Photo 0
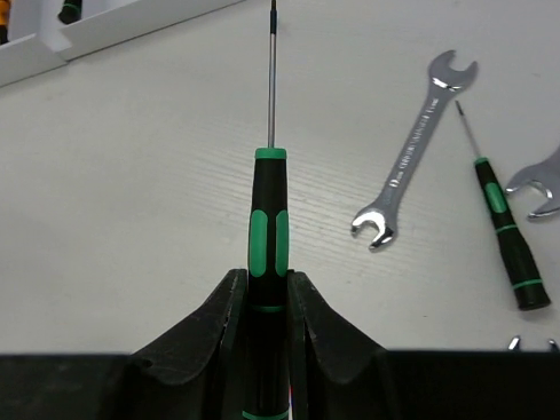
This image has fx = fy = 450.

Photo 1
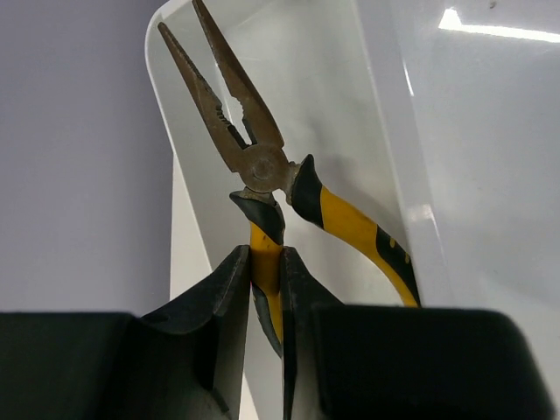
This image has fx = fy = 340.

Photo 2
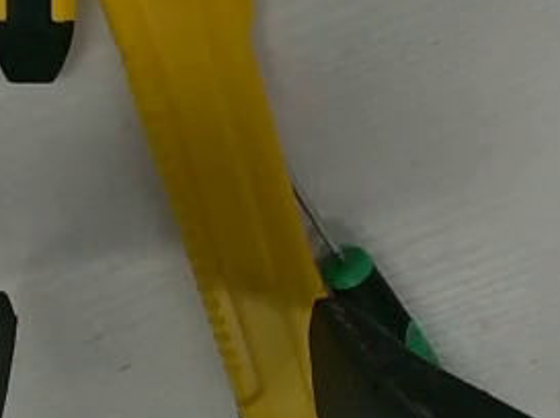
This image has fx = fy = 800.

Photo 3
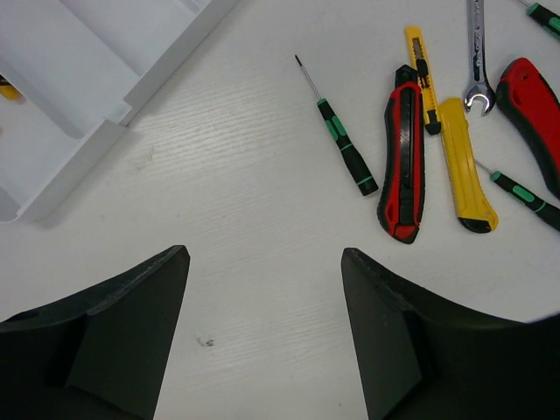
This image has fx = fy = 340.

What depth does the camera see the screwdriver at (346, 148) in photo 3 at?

The camera sees the screwdriver at (346, 148) in photo 3 at a depth of 31.0 centimeters.

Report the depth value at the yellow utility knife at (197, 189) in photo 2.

The camera sees the yellow utility knife at (197, 189) in photo 2 at a depth of 14.3 centimeters.

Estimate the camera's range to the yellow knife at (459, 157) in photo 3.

The distance between the lens and the yellow knife at (459, 157) in photo 3 is 30.6 centimeters.

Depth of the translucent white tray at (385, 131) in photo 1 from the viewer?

The translucent white tray at (385, 131) in photo 1 sits 13.4 centimeters from the camera.

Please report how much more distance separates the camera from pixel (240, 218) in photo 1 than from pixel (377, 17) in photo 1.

Behind pixel (377, 17) in photo 1, at a greater camera distance, sits pixel (240, 218) in photo 1, by 7.2 centimeters.

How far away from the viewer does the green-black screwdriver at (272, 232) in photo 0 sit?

From where the picture was taken, the green-black screwdriver at (272, 232) in photo 0 is about 13.6 centimeters away.

